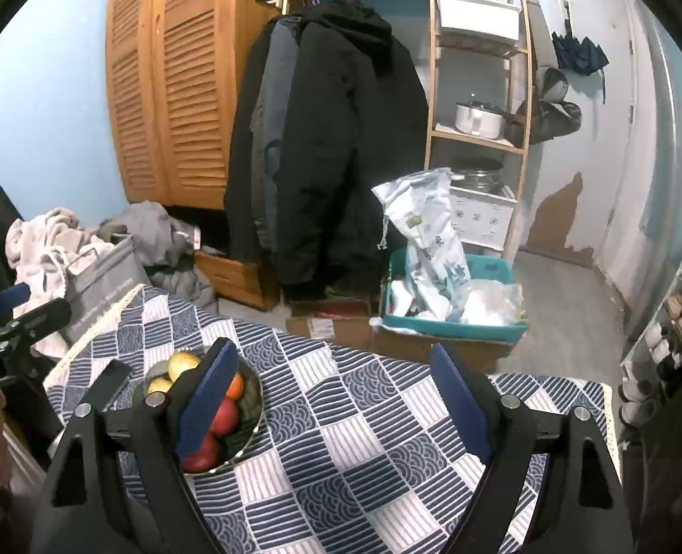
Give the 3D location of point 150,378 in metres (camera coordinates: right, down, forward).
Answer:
(-0.335, 0.183, 0.390)

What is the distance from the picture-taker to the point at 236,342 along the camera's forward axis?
506 mm

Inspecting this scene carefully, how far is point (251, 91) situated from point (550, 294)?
1.564m

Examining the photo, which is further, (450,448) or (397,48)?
(397,48)

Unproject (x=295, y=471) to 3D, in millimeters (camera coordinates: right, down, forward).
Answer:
(-58, 260, 307)

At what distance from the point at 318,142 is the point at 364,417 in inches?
21.54

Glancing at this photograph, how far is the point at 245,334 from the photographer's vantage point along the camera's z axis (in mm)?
519

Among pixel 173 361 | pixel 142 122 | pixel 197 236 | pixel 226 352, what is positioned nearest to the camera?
pixel 226 352

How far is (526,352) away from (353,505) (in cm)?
95.3

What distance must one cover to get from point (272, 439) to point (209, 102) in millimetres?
853

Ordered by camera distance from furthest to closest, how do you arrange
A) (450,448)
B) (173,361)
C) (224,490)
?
(173,361) > (450,448) > (224,490)

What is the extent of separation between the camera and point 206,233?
1.095 meters

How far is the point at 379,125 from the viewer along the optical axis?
1.922 feet

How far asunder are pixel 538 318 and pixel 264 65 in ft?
4.649

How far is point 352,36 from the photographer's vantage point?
0.499 metres

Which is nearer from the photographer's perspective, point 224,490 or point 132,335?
point 224,490

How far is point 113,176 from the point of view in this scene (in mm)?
921

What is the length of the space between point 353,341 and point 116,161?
4.248 feet

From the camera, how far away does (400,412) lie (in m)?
0.403

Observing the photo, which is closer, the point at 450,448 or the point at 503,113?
the point at 450,448

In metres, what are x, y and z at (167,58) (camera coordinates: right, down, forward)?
(-0.564, -0.712, 0.571)

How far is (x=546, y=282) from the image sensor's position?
1.257 metres

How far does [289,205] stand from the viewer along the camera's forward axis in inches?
24.42
